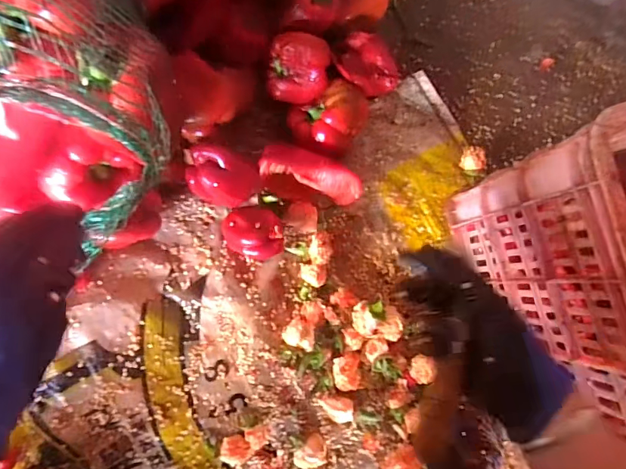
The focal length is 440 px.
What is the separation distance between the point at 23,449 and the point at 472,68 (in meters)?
0.775

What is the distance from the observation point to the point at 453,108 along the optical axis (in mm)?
656

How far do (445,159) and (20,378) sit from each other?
0.553 m

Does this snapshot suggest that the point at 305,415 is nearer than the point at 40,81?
No

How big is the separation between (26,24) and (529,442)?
1.418ft

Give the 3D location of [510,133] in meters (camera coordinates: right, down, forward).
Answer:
(0.297, -0.152, 0.655)

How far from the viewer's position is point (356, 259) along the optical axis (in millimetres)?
596

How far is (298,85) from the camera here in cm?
54.6

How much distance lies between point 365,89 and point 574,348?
15.06 inches

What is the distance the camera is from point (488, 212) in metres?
0.519

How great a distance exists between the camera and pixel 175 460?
529 mm

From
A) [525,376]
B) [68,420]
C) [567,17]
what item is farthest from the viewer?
[567,17]

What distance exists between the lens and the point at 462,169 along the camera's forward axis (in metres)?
0.622

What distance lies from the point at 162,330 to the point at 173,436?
12.9 cm

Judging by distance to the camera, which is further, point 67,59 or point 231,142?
point 231,142

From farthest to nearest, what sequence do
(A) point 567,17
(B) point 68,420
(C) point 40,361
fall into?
(A) point 567,17 → (B) point 68,420 → (C) point 40,361

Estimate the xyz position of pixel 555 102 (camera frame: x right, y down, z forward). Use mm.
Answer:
(375, -204, 675)

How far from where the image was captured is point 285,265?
575mm

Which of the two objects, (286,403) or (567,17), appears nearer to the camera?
(286,403)

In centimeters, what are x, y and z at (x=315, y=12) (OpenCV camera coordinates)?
(0.3, -28.2, 55.5)

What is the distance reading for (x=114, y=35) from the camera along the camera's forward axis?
297mm

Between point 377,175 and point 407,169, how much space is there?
1.76 inches

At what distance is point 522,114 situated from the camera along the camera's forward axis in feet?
2.166
